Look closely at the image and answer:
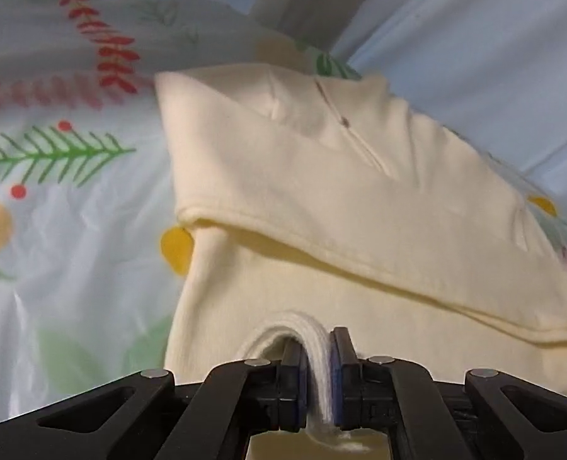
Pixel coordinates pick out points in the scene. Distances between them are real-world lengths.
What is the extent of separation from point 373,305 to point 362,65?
325 millimetres

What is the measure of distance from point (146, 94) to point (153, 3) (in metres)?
0.125

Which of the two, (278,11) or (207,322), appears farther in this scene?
(278,11)

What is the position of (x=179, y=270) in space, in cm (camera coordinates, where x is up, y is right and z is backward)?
(-2.3, -5.9, -26.6)

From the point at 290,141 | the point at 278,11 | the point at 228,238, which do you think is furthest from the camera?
the point at 278,11

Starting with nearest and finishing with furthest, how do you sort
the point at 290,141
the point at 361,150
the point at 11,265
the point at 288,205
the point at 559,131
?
the point at 11,265
the point at 288,205
the point at 290,141
the point at 361,150
the point at 559,131

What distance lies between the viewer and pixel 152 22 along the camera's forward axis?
1.224ft

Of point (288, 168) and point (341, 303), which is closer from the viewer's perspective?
point (341, 303)

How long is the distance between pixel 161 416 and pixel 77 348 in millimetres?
149

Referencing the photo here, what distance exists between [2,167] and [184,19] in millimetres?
232

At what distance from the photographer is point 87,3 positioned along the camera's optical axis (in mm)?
346

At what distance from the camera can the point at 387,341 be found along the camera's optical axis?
30.9 centimetres

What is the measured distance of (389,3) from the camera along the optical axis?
0.463 metres

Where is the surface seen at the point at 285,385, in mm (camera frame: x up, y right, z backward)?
(-35, 0, -103)

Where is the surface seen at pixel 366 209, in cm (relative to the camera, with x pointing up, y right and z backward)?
(1.5, 6.3, -35.9)

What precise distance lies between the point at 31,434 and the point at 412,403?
2.74 inches

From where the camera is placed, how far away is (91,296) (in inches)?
9.09

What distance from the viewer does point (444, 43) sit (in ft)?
1.626

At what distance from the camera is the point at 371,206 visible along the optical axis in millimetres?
364

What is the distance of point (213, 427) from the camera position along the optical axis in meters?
0.076

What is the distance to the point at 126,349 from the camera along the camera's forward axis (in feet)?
0.738

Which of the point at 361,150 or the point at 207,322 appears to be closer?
the point at 207,322

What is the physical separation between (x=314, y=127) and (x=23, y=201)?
0.795 feet
